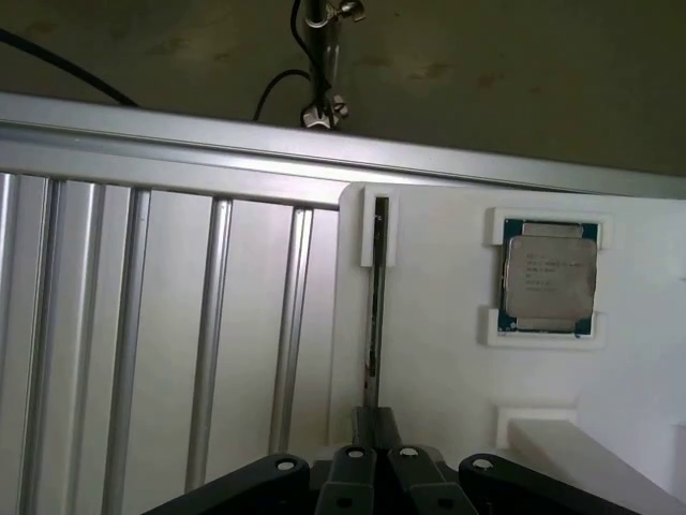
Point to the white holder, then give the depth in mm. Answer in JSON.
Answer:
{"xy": [429, 343], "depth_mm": 204}

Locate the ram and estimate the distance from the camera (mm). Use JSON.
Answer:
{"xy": [374, 311], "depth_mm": 197}

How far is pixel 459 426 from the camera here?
0.672 ft

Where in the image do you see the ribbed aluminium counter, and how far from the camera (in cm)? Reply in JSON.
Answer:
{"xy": [129, 343], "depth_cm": 20.7}

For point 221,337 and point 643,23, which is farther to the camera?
point 643,23

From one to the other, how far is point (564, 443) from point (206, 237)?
0.608 feet

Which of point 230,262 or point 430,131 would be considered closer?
point 230,262

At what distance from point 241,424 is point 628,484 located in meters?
0.16

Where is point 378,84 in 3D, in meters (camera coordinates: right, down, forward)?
(0.093, -0.451, 1.064)

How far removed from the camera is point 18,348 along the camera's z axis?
7.99 inches

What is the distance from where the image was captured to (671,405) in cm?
20.9

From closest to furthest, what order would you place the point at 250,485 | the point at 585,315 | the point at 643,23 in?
the point at 250,485 < the point at 585,315 < the point at 643,23

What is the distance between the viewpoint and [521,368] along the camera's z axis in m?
0.20

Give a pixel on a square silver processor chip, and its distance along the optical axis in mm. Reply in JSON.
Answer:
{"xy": [549, 281], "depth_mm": 191}

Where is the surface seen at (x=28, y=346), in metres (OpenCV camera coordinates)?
(-0.153, 0.041, 0.203)

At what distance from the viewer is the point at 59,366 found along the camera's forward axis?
0.670 ft

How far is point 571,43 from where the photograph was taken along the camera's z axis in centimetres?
109.3

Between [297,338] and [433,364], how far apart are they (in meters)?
0.07

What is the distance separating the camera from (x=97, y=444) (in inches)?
8.12

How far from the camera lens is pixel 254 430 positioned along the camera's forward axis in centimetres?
21.1

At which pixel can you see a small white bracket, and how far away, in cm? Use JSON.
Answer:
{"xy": [369, 230], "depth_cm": 18.2}

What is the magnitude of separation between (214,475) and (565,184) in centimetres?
23.0
